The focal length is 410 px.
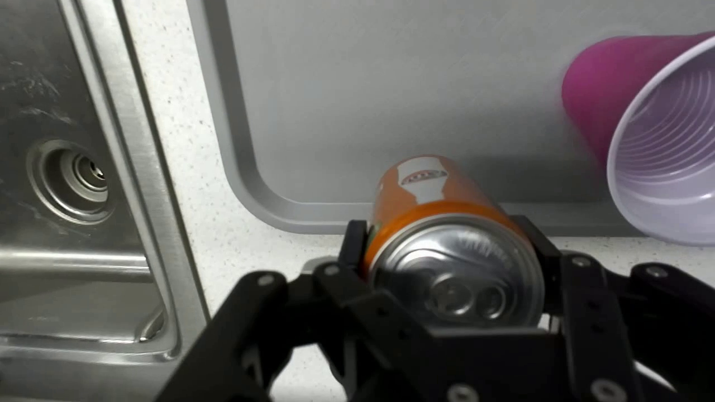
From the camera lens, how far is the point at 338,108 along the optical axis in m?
0.292

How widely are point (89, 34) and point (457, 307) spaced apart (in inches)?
12.40

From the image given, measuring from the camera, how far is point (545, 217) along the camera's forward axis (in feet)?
0.991

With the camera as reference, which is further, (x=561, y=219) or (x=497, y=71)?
(x=561, y=219)

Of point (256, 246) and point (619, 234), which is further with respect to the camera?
point (256, 246)

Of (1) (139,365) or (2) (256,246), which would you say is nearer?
(2) (256,246)

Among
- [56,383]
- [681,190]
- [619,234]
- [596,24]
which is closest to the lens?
[681,190]

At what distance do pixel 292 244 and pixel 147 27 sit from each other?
7.69 inches

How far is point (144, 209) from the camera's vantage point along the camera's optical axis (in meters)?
0.356

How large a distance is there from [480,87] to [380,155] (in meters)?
0.084

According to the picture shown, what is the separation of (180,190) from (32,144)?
0.974 feet

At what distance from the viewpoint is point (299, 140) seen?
30.6 cm

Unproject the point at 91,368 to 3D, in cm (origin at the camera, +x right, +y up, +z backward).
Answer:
(-30.2, -19.3, -45.8)

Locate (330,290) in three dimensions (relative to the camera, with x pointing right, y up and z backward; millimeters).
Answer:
(-8, -26, -111)

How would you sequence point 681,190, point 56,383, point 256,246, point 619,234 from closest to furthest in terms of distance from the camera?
point 681,190 < point 619,234 < point 256,246 < point 56,383

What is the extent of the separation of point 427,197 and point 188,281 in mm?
313

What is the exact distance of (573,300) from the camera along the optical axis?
0.095 m

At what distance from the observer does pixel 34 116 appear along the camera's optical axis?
0.476 meters

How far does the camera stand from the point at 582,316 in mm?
89

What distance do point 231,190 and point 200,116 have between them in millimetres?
64

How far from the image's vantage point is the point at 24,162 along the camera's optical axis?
0.508 meters

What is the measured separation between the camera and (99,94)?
1.028ft

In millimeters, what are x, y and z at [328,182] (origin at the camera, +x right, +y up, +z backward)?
(-26, 11, -319)
